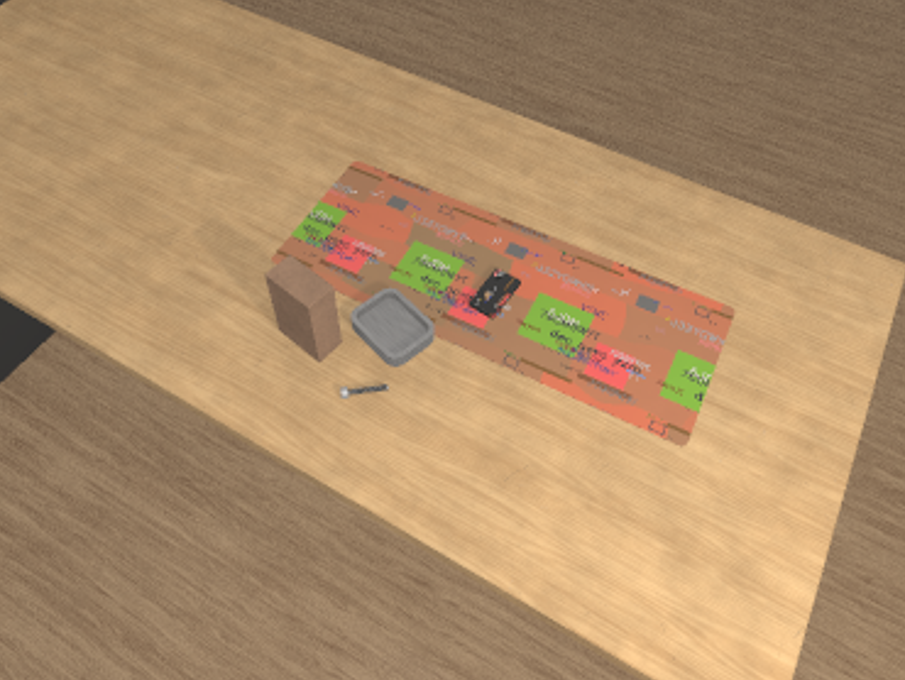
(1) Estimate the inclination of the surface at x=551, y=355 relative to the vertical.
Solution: 90°.
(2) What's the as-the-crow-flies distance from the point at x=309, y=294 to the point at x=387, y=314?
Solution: 16.0 centimetres.
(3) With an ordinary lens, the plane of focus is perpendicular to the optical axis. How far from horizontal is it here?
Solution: 33°.
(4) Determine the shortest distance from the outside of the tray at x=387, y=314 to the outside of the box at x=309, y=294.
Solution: 2.4 centimetres.
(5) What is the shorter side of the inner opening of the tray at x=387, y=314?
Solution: 6.7 centimetres.
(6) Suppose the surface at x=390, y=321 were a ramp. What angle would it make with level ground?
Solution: 0°.
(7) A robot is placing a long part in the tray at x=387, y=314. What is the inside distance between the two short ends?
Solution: 8.8 centimetres.
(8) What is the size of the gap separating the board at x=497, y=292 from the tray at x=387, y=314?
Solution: 6.7 centimetres.
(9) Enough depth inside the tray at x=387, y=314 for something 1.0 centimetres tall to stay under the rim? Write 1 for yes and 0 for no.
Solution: 1
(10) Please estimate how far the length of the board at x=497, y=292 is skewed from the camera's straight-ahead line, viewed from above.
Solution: 30°.
